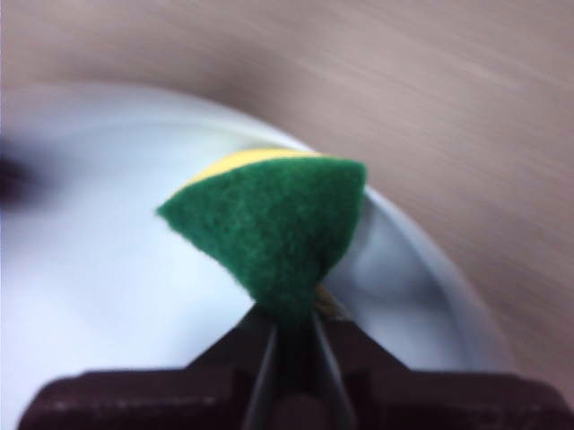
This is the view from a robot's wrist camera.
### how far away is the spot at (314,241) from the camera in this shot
10.9 centimeters.

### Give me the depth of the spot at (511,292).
24.7 centimeters.

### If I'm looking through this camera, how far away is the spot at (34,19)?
33.7 centimeters.

